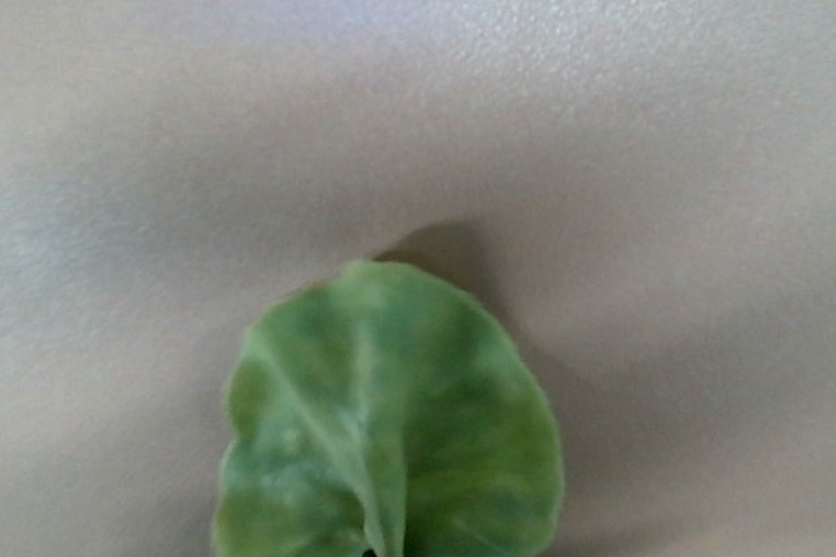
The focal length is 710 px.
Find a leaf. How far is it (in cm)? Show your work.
Position in the image: (394, 421)
Edge pixels: (221, 488), (531, 378)
Span in pixels = √((531 − 221)² + (488 − 378)²) = 329 px
Real span ≈ 7.1 cm
Distance from the camera = focal length × real span / span in pixels = 710 × 7.1 / 329 = 15.3 cm
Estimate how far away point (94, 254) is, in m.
0.141
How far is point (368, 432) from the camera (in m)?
0.142
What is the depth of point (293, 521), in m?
0.155
